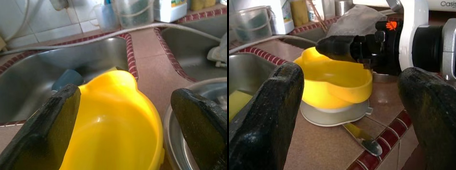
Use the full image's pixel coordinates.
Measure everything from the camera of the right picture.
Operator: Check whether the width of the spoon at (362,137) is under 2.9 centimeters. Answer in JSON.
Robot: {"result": true}
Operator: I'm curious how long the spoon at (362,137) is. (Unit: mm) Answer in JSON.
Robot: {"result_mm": 51}
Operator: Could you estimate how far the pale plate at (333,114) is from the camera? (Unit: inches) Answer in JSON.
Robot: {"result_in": 9.3}
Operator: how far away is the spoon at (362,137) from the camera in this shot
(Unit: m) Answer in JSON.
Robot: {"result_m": 0.210}
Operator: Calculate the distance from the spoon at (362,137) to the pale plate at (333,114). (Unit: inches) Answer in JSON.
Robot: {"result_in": 1.8}
